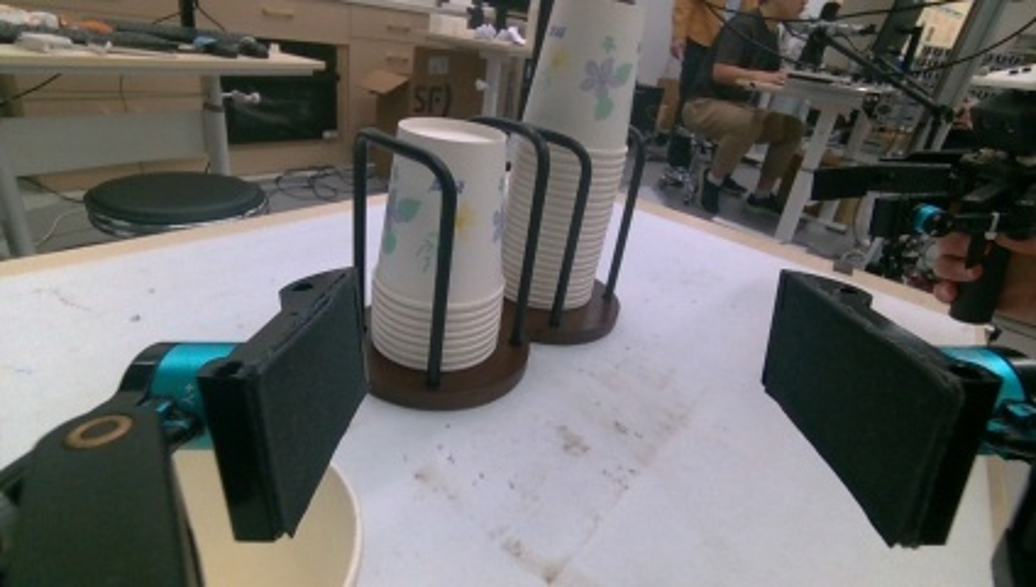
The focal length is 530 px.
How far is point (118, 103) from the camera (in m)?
1.745
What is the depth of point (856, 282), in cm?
55.2
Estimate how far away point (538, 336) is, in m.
0.334
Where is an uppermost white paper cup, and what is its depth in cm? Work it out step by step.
Position in the image: (585, 79)
Edge pixels: (538, 63), (634, 80)
Size in the image = √((634 - 538)² + (80 - 63)²) = 97 px
Physical size ≈ 5.6 cm
Distance = focal length × physical size / size in the image = 530 × 5.6 / 97 = 30.6 cm
